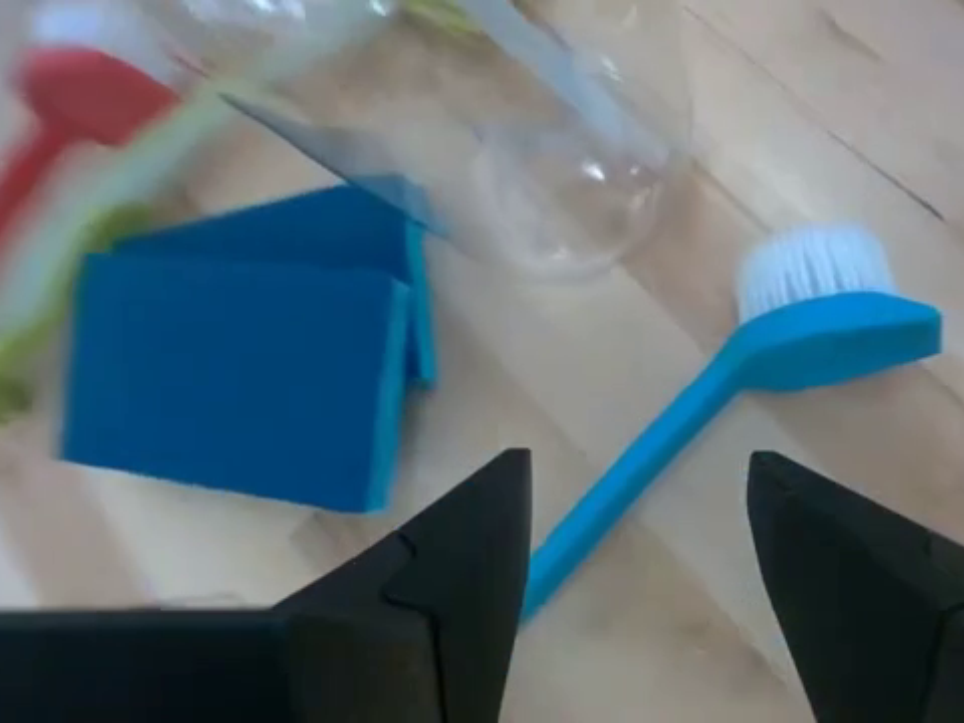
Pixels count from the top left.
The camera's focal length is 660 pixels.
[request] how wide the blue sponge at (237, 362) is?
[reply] 6.3 centimeters
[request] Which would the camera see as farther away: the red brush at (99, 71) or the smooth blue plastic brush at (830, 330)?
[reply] the red brush
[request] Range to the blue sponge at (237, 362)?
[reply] 18.2 centimeters
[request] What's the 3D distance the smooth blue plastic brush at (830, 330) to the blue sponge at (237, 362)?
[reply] 15.5 centimeters
